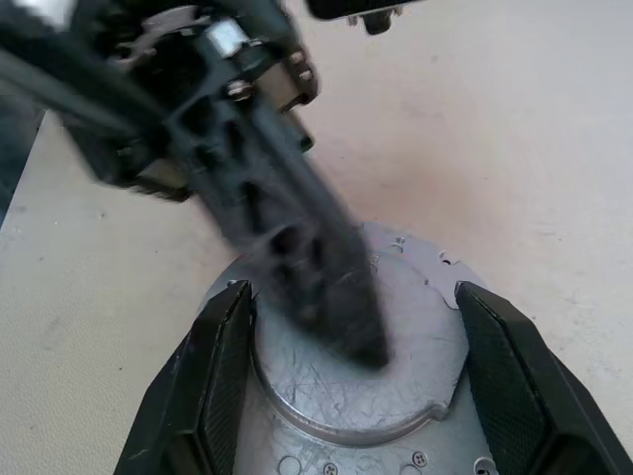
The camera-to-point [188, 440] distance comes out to 63 mm.
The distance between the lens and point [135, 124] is 86 mm.
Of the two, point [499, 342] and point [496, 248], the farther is point [496, 248].
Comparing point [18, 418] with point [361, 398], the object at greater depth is point [18, 418].
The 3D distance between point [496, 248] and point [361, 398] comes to 88 mm.
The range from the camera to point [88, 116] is 81 mm.
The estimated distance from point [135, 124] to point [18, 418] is 94 mm.
